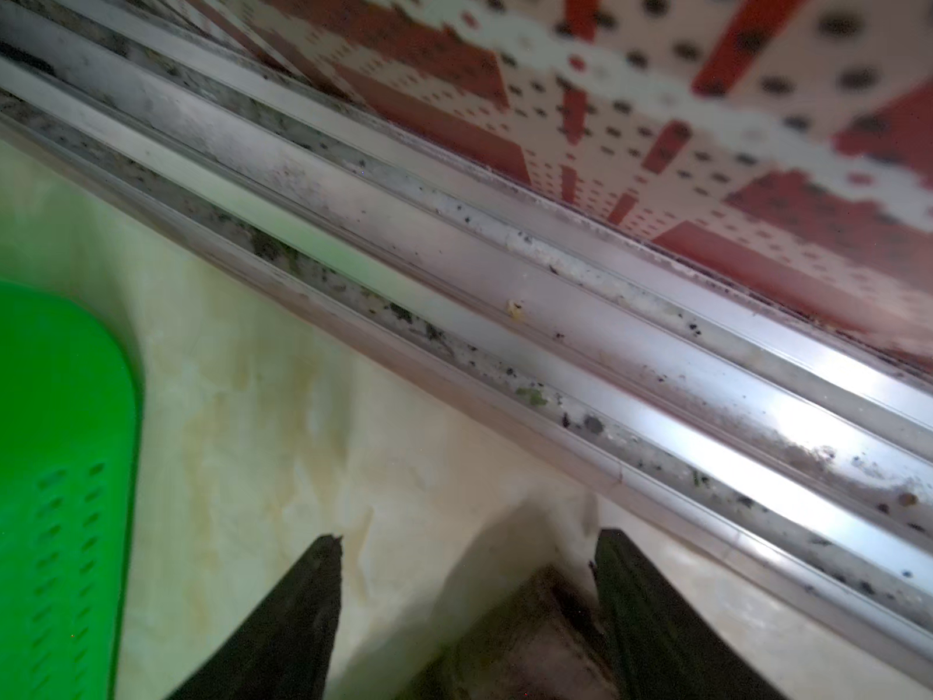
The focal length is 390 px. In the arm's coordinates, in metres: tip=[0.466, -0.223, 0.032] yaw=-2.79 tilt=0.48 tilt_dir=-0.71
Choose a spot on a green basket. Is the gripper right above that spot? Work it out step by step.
Green basket: pixel (20, 421)
Spot straight below the gripper: (479, 537)
Error right in the image ≈ -0.100 m
Error up in the image ≈ 0.033 m
Image right, in the arm's axes = (cos(yaw), sin(yaw)) = (cos(-2.79), sin(-2.79)) = (-0.939, -0.344)
Image up, in the arm's axes = (-sin(yaw), cos(yaw)) = (0.344, -0.939)
Move = error right × image right + error up × image up = -0.100 × (-0.939, -0.344) + 0.033 × (0.344, -0.939) = (0.105, 0.003) m
Goal = tip + move = (0.466, -0.223) + (0.105, 0.003) = (0.571, -0.220) m
Distance to move = √(0.105² + 0.003²) = 0.105 m
Lined up (within 0.02 m)? 0.105 ≥ 0.02, so no
